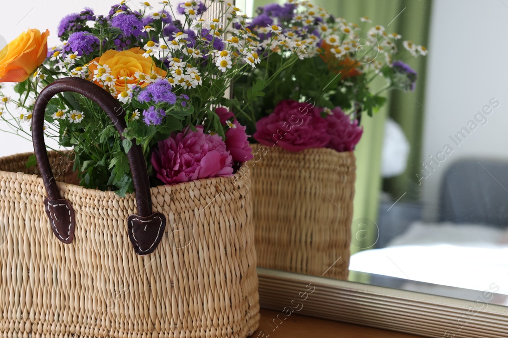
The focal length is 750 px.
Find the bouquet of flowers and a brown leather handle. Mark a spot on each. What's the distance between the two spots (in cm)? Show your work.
Bouquet of flowers: pixel (143, 82), depth ≈ 82.1 cm
Brown leather handle: pixel (61, 208), depth ≈ 87.2 cm
Gap in the image plane ≈ 17.5 cm
Depth gap = 87.2 - 82.1 = 5.1 cm
Straight-line distance = √(gap in the image plane² + depth gap²) = √(17.5² + 5.1²) = 18.2 cm
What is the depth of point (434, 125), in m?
0.973
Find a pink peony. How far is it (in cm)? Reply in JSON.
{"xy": [191, 156], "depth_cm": 87.5}
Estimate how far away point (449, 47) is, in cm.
96.3
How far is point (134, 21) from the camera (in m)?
0.896
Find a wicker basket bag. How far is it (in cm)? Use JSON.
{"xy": [114, 254], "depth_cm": 86.7}
